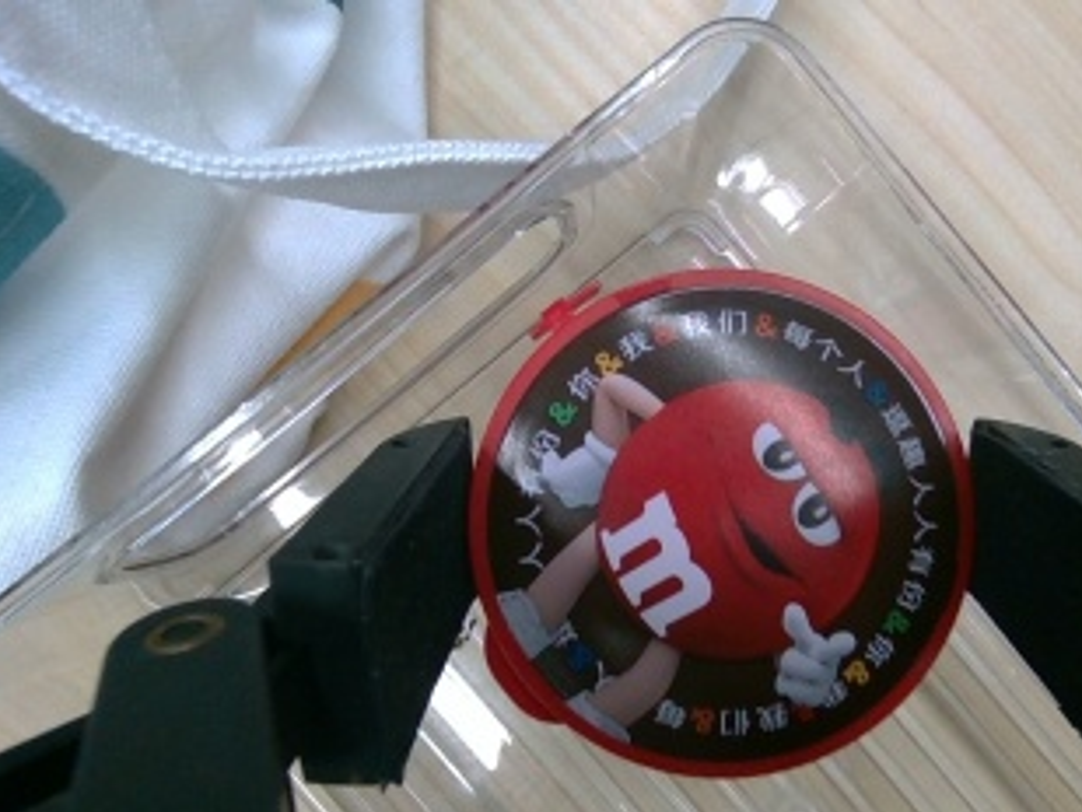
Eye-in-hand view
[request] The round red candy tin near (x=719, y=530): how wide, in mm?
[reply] About 51 millimeters, judging by the image.
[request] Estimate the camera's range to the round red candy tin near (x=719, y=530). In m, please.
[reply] About 0.078 meters.
